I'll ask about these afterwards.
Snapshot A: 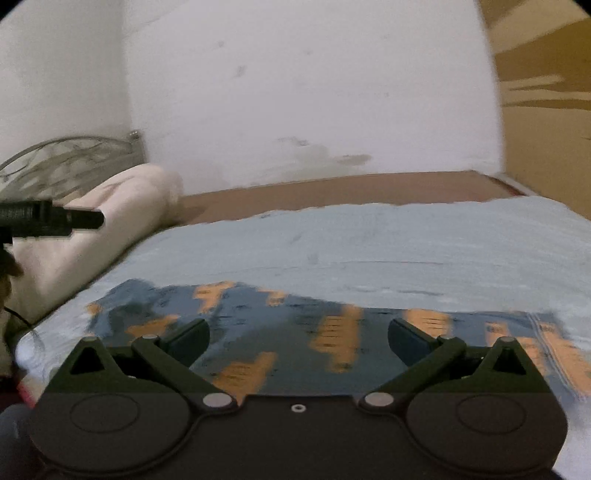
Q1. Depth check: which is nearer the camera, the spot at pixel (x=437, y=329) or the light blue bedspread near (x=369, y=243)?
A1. spot at pixel (x=437, y=329)

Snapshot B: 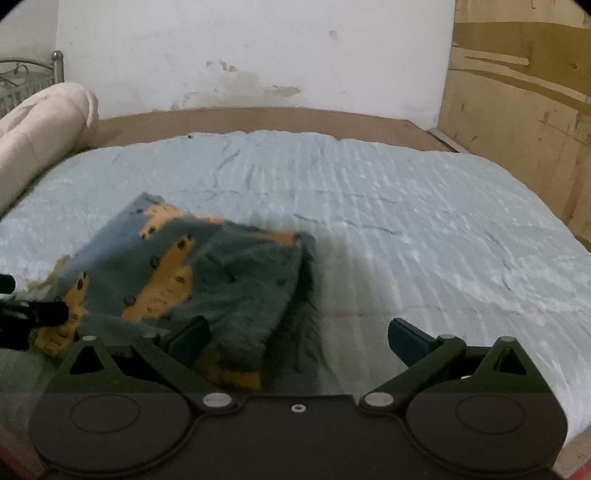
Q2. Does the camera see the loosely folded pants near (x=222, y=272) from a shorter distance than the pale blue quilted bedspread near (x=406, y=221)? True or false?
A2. true

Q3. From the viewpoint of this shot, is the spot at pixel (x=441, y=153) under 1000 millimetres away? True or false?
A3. true

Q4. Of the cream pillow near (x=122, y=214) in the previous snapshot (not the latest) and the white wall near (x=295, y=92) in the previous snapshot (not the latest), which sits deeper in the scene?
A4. white wall

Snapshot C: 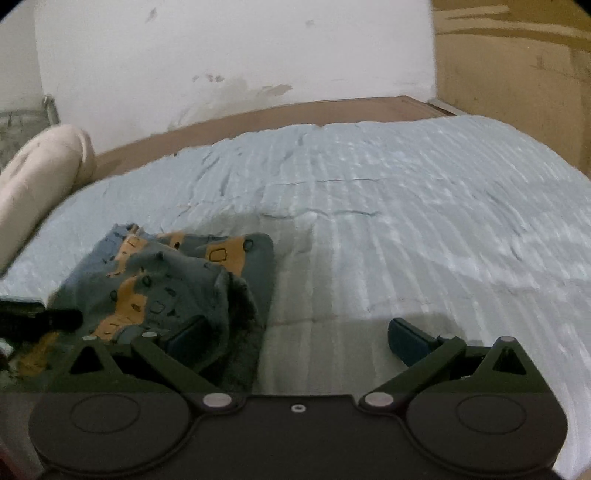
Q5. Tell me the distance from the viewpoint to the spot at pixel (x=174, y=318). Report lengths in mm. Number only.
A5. 169

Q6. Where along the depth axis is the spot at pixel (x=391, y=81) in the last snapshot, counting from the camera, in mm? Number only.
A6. 1094

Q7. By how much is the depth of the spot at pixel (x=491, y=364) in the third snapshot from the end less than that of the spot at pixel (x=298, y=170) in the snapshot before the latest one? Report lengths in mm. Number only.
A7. 353

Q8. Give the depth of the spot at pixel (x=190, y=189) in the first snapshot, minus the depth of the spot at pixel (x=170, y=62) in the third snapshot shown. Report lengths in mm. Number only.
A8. 684

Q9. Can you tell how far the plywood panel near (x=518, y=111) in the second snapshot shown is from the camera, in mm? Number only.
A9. 607

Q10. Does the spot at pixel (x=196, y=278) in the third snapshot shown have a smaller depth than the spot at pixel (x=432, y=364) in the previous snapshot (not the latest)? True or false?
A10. false

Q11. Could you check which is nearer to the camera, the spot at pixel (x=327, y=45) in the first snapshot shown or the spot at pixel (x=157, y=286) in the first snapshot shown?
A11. spot at pixel (x=157, y=286) in the first snapshot shown

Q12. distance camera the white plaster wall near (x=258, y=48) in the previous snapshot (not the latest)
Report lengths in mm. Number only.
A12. 1043

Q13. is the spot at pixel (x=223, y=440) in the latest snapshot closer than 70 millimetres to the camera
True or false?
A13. true

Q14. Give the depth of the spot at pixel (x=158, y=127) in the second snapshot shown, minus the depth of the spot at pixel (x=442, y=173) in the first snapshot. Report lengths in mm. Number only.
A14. -238

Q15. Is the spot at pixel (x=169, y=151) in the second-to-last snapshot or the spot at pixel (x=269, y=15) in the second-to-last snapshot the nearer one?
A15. spot at pixel (x=169, y=151) in the second-to-last snapshot

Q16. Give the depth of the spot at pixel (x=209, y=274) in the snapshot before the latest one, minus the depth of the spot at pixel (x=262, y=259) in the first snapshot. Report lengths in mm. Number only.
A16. -321

